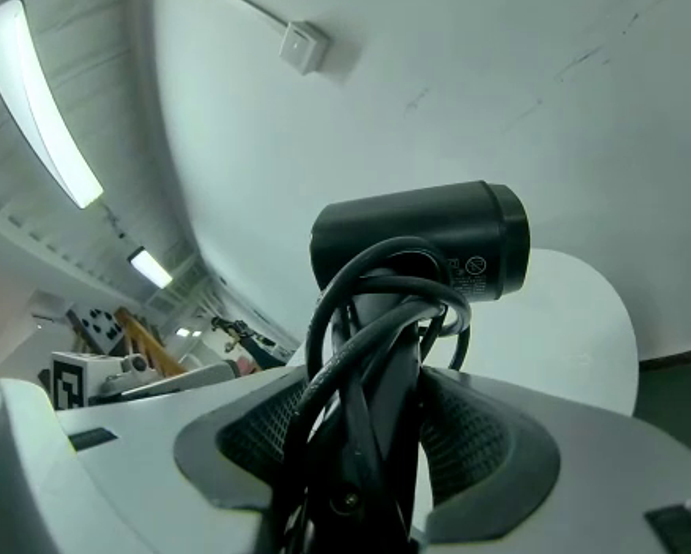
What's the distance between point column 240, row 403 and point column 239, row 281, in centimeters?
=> Roughly 308.7 cm in a straight line.
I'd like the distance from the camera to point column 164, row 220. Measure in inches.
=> It's 92.5 in away.
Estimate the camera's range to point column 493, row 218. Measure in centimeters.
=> Approximately 10.4 cm.
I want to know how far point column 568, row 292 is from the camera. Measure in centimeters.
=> Roughly 23.1 cm from the viewpoint.
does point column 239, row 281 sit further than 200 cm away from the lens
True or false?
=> true
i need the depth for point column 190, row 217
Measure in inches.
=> I'd say 83.7 in.
